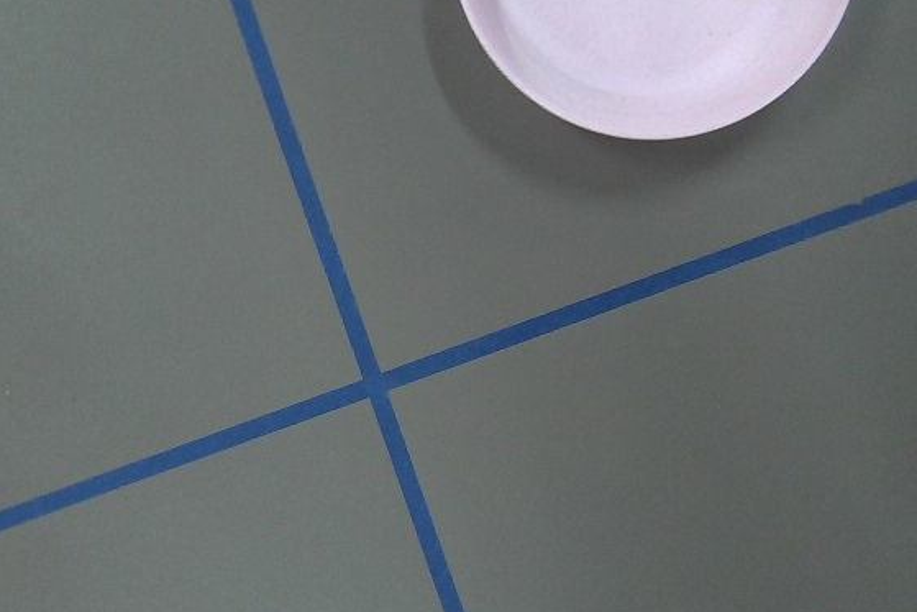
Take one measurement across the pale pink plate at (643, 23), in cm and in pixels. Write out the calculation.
Real size ≈ 17.9 cm
Edges: (471, 24), (837, 24)
Size in the image = 837 - 471 = 366 px
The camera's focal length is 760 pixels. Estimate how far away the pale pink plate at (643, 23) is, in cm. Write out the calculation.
Distance = focal length * real size / size in the image = 760 * 17.9 / 366 = 37.2 cm
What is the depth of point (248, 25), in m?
0.39
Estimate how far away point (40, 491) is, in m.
0.40
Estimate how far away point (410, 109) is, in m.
0.39
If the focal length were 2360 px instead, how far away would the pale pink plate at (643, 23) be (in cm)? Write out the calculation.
Distance = focal length * real size / size in the image = 2360 * 17.9 / 366 = 115.4 cm
